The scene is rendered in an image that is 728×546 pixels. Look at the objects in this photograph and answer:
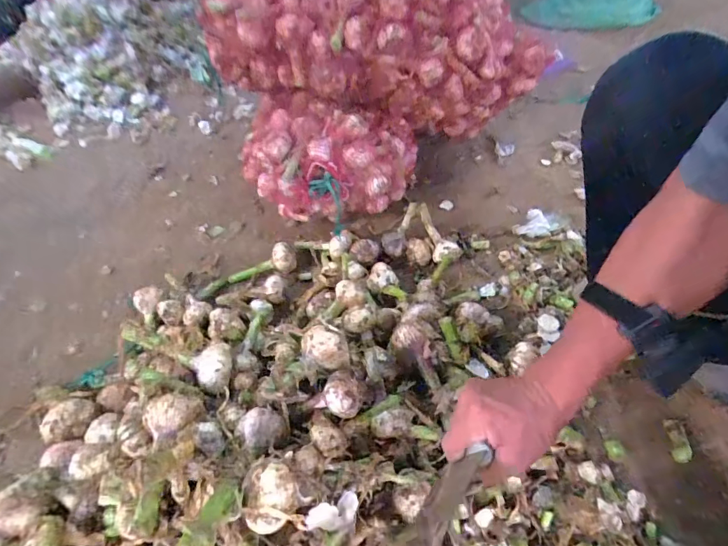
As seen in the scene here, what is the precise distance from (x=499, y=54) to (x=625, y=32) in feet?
4.00

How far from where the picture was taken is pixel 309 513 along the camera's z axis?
36.5 cm

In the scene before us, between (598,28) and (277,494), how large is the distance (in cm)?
183.3

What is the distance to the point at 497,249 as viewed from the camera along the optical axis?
2.610ft

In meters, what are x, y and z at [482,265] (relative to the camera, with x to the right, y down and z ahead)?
(0.224, -0.015, 0.770)

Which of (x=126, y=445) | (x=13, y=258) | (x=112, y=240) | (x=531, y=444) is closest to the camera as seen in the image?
(x=531, y=444)

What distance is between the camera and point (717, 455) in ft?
1.79

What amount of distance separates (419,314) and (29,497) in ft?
1.74

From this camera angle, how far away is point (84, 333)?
74.5 centimetres

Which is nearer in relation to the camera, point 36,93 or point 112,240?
point 112,240

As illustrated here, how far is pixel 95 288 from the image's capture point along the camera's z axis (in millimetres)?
804

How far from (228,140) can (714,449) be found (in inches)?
49.28

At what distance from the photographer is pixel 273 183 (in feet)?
2.64

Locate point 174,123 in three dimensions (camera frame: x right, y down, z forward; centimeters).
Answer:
(-55.2, -43.3, 117.6)

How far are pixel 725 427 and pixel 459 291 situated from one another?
415 millimetres

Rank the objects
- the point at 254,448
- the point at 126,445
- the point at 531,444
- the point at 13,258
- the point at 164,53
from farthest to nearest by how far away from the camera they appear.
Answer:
the point at 164,53
the point at 13,258
the point at 126,445
the point at 254,448
the point at 531,444

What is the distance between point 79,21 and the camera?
1.21m

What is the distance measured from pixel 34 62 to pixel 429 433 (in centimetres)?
158.3

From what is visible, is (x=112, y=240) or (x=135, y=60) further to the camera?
(x=135, y=60)

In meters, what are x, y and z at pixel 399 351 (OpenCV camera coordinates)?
(0.047, 0.105, 0.542)

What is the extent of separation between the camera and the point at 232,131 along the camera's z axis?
1.21m

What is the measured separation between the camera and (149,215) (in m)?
0.95

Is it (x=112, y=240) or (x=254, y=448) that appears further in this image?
(x=112, y=240)
